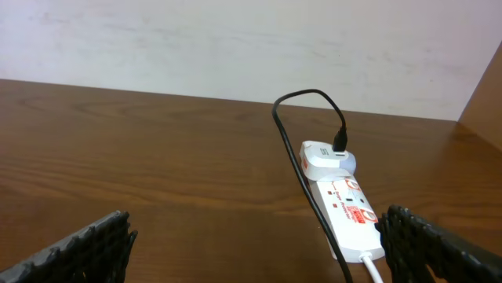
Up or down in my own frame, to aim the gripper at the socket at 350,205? down
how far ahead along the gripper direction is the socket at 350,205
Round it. 7 in
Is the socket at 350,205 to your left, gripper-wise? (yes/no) no
